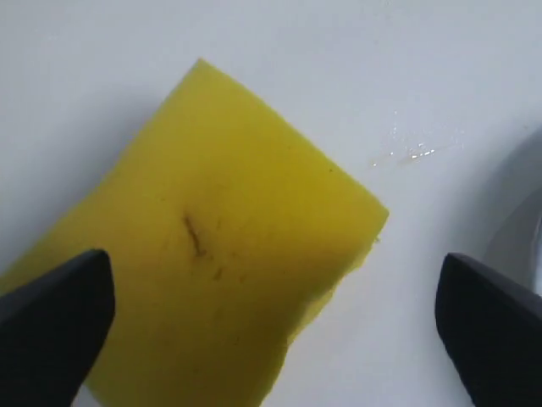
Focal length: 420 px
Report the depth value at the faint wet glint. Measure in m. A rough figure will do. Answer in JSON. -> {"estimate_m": 0.23}
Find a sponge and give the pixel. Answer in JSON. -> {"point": [216, 220]}
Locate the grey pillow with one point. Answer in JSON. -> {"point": null}
